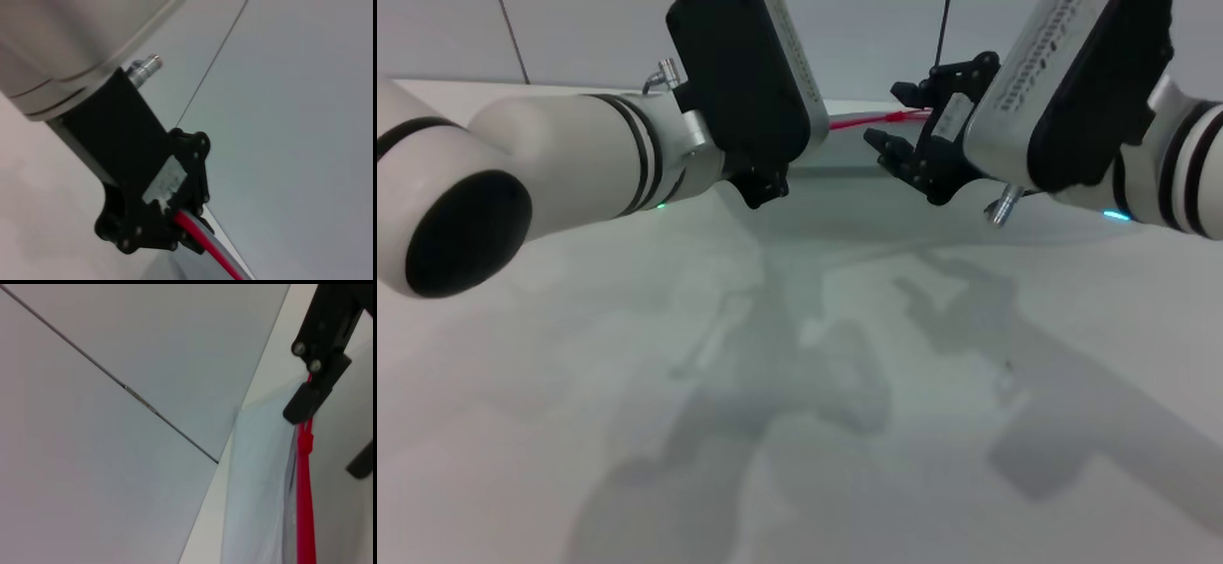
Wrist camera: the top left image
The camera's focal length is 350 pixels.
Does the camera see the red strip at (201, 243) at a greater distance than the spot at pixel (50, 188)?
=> no
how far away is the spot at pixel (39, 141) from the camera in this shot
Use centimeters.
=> 34.8 cm
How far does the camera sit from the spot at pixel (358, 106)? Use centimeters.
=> 35.1 cm
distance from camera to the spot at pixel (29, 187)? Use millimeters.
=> 314 mm
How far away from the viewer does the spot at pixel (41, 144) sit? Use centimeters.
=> 34.5 cm
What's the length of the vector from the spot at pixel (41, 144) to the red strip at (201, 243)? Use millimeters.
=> 234 mm
